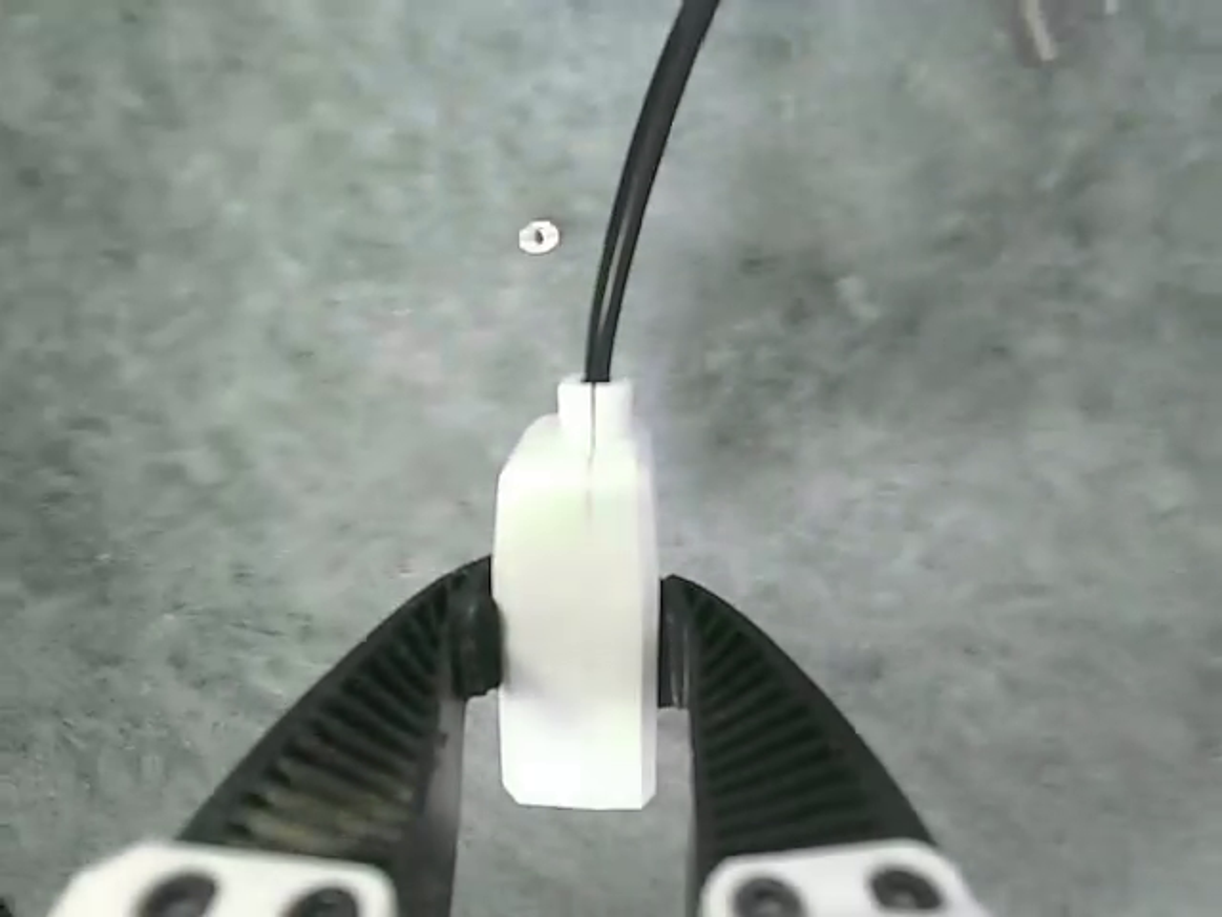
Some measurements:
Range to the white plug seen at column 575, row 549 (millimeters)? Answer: Somewhere near 124 mm.
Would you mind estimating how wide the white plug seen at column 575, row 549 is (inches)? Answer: Something like 1.0 in.
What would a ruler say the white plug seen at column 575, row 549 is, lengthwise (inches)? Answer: Approximately 2.5 in.
